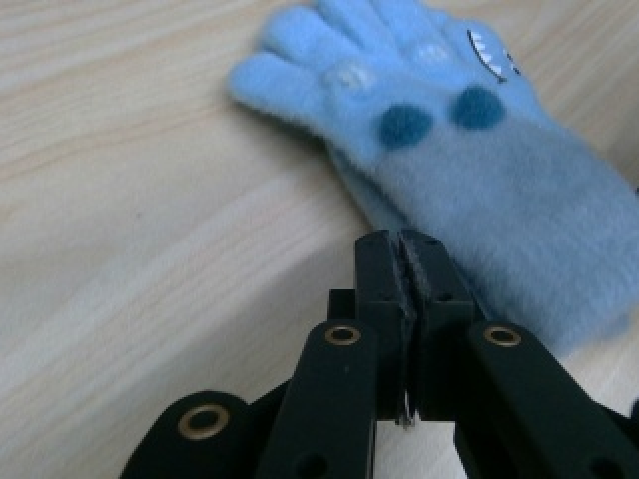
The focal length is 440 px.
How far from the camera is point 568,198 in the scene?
9.9 centimetres

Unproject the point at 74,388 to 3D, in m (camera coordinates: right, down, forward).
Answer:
(-0.052, 0.032, 0.096)

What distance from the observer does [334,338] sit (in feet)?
0.226

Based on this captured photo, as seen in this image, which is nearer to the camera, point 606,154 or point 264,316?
point 264,316

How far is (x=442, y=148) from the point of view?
0.357 feet

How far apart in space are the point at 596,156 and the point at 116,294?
0.403 feet

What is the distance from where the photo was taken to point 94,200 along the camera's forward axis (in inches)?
4.50

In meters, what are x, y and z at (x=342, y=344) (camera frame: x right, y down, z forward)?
(0.004, 0.016, 0.067)

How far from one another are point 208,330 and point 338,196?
51 mm

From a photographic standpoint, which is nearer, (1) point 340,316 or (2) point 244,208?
(1) point 340,316

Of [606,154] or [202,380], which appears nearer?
[202,380]

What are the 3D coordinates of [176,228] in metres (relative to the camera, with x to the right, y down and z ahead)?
(-0.036, -0.003, 0.114)

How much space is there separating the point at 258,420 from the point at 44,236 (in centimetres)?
7.9

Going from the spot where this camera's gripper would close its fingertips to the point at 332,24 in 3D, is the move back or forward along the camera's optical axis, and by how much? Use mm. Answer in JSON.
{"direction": "forward", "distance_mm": 29}

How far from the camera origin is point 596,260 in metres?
0.092

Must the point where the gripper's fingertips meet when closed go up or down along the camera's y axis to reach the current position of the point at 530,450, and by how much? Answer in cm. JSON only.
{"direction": "down", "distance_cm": 1.7}

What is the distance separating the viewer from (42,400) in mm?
95

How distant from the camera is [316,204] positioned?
0.123m

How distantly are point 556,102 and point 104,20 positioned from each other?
0.517 ft

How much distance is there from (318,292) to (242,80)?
6.7 centimetres

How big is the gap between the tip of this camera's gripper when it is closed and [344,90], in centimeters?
5.2

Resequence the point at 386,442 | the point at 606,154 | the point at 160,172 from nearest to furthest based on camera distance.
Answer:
the point at 386,442, the point at 160,172, the point at 606,154

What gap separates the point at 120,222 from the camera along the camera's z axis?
0.371ft

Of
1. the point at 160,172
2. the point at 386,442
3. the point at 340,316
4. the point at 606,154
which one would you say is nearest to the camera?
the point at 340,316

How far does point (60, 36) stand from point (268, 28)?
0.060 meters

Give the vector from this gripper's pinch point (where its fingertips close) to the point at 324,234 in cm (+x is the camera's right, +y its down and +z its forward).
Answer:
(-1.8, -0.9, 0.8)

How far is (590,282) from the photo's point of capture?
0.296 ft
